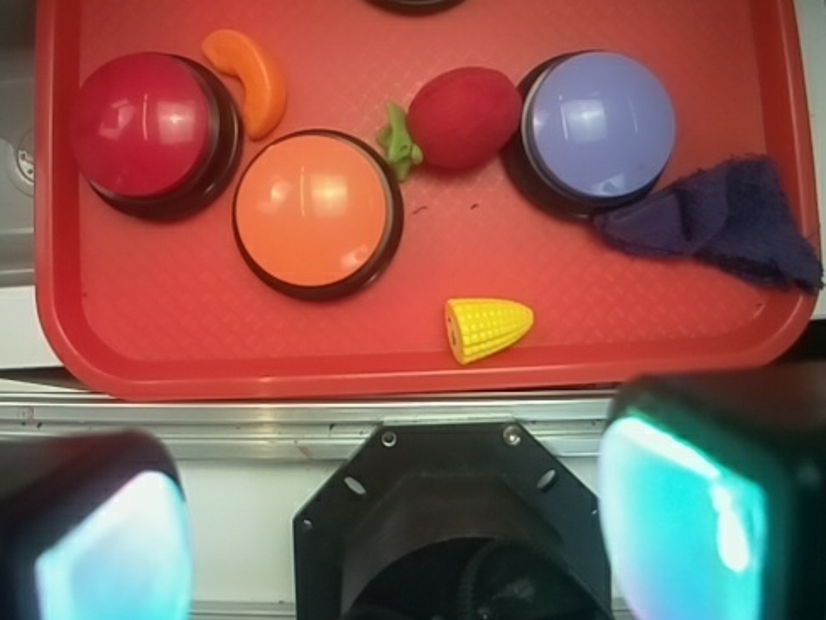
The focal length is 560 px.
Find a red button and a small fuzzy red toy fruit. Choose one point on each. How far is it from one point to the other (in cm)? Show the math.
Red button: at (147, 129), depth ~ 26.1 cm
Small fuzzy red toy fruit: at (465, 119), depth ~ 25.5 cm
Gap in the image plane ~ 15.0 cm
Depth gap = 26.1 - 25.5 = 0.6 cm
Total distance = sqrt(gap in the image plane**2 + depth gap**2) = sqrt(15.0**2 + 0.6**2) = 15.0 cm
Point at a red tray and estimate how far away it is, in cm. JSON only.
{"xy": [396, 369], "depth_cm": 28.2}
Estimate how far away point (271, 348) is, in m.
0.288
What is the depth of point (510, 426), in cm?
26.9
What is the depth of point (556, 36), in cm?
30.0
